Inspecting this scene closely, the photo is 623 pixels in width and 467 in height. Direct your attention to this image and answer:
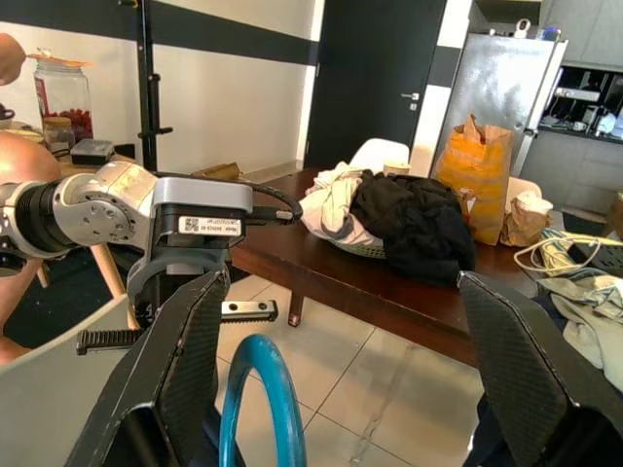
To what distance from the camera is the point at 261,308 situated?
0.235m

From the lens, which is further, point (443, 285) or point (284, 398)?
point (443, 285)

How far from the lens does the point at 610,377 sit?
50.5cm

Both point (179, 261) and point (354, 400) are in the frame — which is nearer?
point (179, 261)

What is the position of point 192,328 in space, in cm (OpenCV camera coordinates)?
(-2.5, 2.1, 8.1)

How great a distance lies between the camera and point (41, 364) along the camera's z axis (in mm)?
369

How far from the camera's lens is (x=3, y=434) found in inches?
13.85

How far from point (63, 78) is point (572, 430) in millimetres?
1291

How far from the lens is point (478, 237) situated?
95.2cm

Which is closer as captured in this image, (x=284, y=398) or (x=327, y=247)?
(x=284, y=398)

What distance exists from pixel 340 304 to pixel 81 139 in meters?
0.903

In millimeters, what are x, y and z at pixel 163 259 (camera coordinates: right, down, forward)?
(-83, 17, 221)

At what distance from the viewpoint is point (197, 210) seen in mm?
212

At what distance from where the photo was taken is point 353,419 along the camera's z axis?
1.132 m

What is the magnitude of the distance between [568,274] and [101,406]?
0.809m

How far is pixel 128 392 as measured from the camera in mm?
65

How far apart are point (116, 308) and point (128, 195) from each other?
0.812 feet
